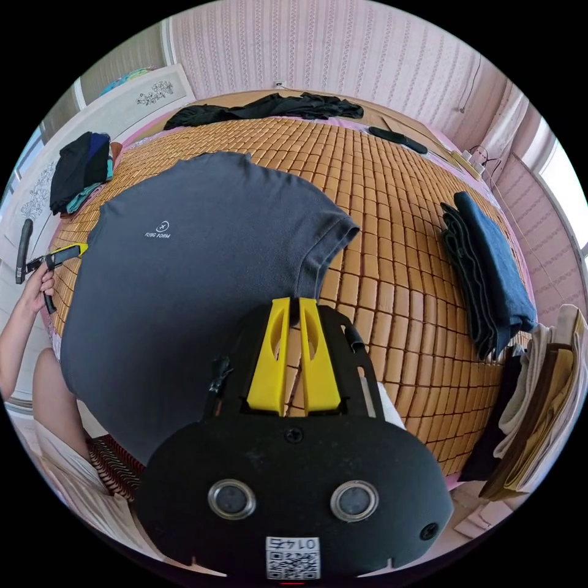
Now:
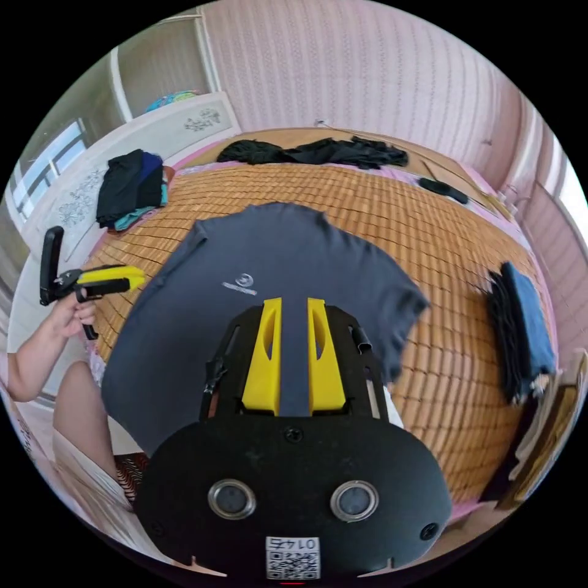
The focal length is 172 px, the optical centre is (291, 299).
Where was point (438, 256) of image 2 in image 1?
[378, 189]
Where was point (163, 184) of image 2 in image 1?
[109, 159]
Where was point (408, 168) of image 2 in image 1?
[361, 120]
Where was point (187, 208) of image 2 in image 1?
[128, 177]
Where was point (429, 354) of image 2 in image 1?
[358, 283]
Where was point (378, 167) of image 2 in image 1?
[325, 118]
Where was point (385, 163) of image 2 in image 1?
[334, 114]
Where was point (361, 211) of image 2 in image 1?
[293, 150]
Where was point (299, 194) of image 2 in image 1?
[231, 143]
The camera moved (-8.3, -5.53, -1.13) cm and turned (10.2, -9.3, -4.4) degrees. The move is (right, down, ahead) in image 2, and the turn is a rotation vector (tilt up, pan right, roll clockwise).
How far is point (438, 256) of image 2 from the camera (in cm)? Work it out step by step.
Same point in image 1: (378, 189)
Lens distortion: too large to triangulate
Depth ≈ 26.3 cm
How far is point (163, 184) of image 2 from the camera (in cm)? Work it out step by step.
Same point in image 1: (109, 159)
Lens distortion: too large to triangulate
Depth ≈ 44.8 cm
